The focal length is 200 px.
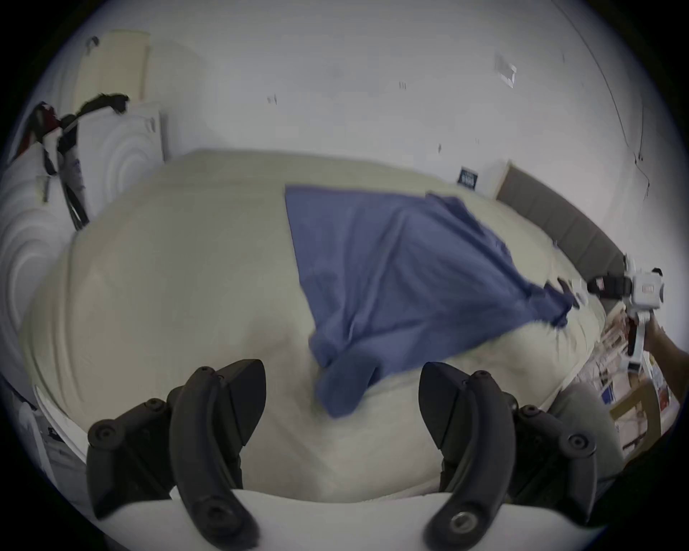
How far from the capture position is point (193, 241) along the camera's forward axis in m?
0.26

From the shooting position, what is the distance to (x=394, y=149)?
99.3 centimetres

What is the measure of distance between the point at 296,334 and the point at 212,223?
25.1cm

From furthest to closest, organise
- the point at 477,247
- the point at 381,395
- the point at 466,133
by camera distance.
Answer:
the point at 466,133 → the point at 477,247 → the point at 381,395

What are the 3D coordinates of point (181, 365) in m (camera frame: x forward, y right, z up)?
(0.141, -0.158, -0.086)

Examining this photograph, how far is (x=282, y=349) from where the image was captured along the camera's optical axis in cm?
18.4

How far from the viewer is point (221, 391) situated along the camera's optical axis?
63 millimetres

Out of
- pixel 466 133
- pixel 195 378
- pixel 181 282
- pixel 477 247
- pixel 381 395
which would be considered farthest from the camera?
pixel 466 133

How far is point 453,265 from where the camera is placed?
0.34m

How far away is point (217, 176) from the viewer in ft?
1.44

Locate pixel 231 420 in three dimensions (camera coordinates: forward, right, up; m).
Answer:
(0.062, -0.047, -0.060)

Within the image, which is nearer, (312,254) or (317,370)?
(317,370)

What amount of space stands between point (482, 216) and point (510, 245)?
0.18 m

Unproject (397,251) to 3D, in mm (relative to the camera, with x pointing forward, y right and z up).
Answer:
(331, 88, 41)

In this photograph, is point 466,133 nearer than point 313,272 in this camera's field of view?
No

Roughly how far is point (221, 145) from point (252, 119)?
8.57 inches

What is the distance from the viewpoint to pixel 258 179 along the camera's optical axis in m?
0.45

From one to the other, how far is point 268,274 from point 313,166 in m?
0.52

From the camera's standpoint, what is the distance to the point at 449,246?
0.39m

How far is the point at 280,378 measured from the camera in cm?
16.4

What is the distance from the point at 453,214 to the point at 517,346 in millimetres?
408

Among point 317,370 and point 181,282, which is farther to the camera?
point 181,282

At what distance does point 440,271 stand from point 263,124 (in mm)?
1068
